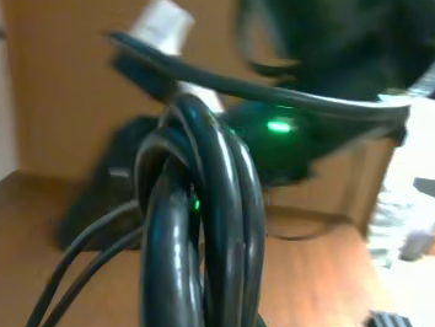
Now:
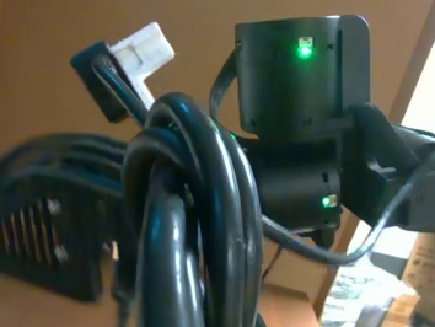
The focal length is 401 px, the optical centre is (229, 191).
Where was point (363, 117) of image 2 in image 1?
moved
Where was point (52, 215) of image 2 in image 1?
moved
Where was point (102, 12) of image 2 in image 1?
out of view
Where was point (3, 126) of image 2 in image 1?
[30, 79]
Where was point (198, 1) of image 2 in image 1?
out of view
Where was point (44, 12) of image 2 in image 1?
out of view
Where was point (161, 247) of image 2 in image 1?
on the gripper
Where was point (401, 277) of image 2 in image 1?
out of view
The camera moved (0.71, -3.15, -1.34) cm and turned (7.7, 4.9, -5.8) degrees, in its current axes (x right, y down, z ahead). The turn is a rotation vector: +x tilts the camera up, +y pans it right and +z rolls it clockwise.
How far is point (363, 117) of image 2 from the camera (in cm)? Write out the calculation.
Same point in image 1: it moved, so can't triangulate
Depth ≈ 22.7 cm
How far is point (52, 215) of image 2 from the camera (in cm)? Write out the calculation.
Same point in image 1: it moved, so can't triangulate
Depth ≈ 18.3 cm
